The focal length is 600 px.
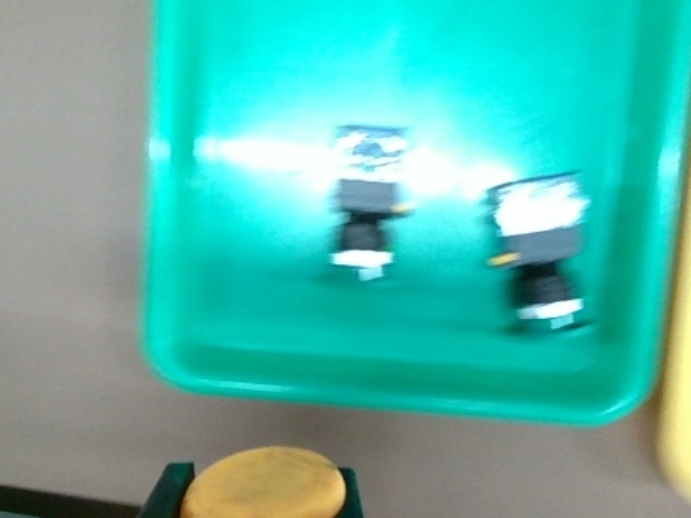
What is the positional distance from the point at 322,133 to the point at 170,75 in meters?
0.081

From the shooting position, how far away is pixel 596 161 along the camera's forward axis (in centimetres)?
31.2

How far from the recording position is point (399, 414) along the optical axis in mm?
325

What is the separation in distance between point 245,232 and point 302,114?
0.068 m

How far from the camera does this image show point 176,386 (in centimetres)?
30.2

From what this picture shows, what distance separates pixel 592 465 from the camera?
325mm

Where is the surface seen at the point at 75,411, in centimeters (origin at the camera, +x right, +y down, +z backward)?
(-15.4, 8.7, -32.9)

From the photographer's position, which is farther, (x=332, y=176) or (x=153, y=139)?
(x=332, y=176)

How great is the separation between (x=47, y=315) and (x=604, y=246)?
301 mm

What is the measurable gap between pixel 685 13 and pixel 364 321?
20.6 cm

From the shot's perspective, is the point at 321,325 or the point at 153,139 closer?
the point at 153,139

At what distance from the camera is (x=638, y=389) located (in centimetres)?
29.8

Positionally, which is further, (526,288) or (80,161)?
(80,161)

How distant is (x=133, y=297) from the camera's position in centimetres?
32.3

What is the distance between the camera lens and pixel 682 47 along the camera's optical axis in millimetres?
287

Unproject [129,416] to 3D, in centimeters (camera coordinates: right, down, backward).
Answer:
(-12.2, 8.9, -32.8)

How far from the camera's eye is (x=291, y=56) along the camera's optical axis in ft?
1.018

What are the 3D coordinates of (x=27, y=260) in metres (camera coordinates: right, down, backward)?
(-0.177, 0.001, -0.323)

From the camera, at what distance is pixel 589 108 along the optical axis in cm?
31.1

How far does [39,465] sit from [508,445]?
26.5 cm

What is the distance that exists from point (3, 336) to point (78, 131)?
124mm
